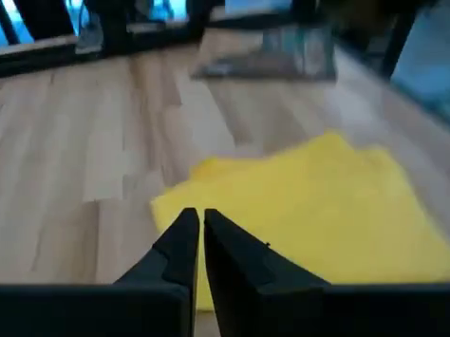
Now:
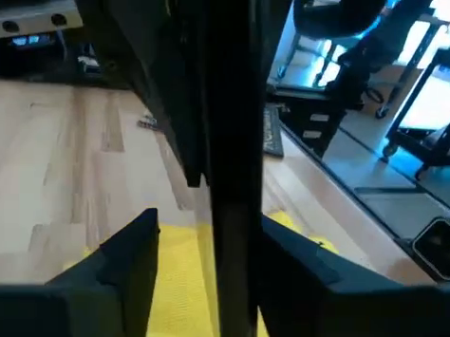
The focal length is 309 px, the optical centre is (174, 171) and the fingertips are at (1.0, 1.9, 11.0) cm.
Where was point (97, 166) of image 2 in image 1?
[161, 122]
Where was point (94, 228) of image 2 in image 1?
[168, 170]
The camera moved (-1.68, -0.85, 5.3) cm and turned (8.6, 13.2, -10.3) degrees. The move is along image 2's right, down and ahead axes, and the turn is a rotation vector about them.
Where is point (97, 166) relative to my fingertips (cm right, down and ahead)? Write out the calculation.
In image 1: (161, 122)
Lens distortion: small
Without the rotation = (161, 122) rotated by (-8.6, -13.2, 10.3) degrees = (94, 160)
Disparity in y = 160 - 166 = -6 px, too small to triangulate
Depth ≈ 35.8 cm
Right of the camera = (x - centre x) * depth / focal length = (97 - 174) * 35.8 / 309 = -8.9 cm
Down from the camera = (y - centre y) * depth / focal length = (166 - 171) * 35.8 / 309 = -0.6 cm
Offset = (right, down, depth) - fingertips = (-8.9, -0.6, 35.8) - (1.0, 1.9, 11.0) = (-9.9, -2.5, 24.8) cm
Between the fingers? no
